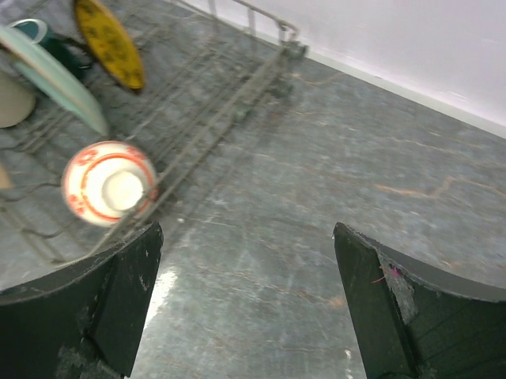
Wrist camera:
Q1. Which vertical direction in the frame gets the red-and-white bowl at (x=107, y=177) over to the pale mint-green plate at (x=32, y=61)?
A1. up

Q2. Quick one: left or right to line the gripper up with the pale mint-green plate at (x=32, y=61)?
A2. left

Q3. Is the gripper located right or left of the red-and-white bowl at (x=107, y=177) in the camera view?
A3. right

